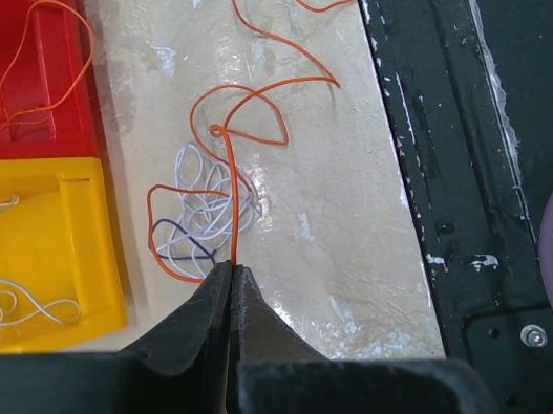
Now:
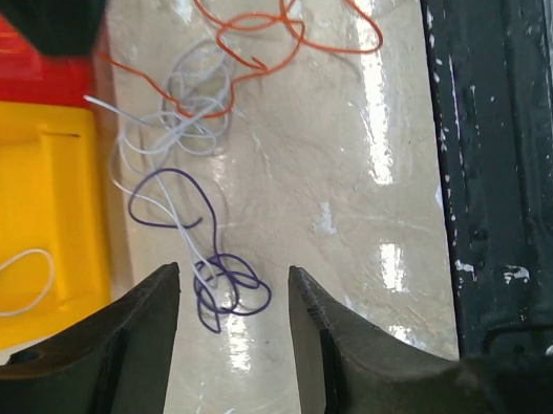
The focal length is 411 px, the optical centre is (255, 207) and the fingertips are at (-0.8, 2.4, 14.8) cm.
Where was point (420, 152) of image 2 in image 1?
[381, 160]
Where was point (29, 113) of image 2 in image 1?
[49, 166]
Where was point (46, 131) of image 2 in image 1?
[63, 178]
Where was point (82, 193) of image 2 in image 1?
[93, 228]
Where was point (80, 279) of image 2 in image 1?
[98, 298]
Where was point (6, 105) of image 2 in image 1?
[30, 162]
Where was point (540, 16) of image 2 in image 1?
[472, 27]
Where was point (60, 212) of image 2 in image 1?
[76, 244]
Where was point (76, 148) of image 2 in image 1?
[87, 190]
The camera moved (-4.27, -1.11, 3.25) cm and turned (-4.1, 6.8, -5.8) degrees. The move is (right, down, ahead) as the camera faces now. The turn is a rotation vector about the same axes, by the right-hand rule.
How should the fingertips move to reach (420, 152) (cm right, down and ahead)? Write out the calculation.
Match in image 1: (381, 160)
Lens distortion: small
With the camera's turn undone = (381, 160) rotated by (4.1, -6.8, 5.8) degrees = (336, 142)
Parallax in x = 336 - 420 = -84 px
Pixels from centre = 336 - 255 = 81 px
Depth = (focal length × move right - pixels from centre × move ahead) / parallax = (411 × (-4.27) - 81 × 3.25) / (-84) = (-1754.97 - 263.25) / (-84) = -2018.22 / (-84) = 24.0 cm
Right of the camera = (x - centre x) × depth / focal length = (420 - 255) × 24.0 / 411 = 9.6 cm
Down from the camera = (y - centre y) × depth / focal length = (152 - 207) × 24.0 / 411 = -3.2 cm
Offset = (right, down, depth) - fingertips = (9.6, -3.2, 24.0) - (-0.8, 2.4, 14.8) = (10.4, -5.6, 9.2) cm
Would the fingertips close on that exact spot? no
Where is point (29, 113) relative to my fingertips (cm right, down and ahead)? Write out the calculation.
Match in image 1: (49, 166)
Lens distortion: small
With the camera's turn undone = (49, 166) rotated by (4.1, -6.8, 5.8) degrees = (-12, 107)
Parallax in x = -12 - 29 = -41 px
Pixels from centre = -12 - 255 = -267 px
Depth = (focal length × move right - pixels from centre × move ahead) / parallax = (411 × (-4.27) - (-267) × 3.25) / (-41) = (-1754.97 - (-867.75)) / (-41) = -887.22 / (-41) = 21.6 cm
Right of the camera ≈ -12.1 cm
Down from the camera ≈ -5.0 cm
Offset = (right, down, depth) - fingertips = (-12.1, -5.0, 21.6) - (-0.8, 2.4, 14.8) = (-11.3, -7.4, 6.8) cm
Would the fingertips close on that exact spot? no
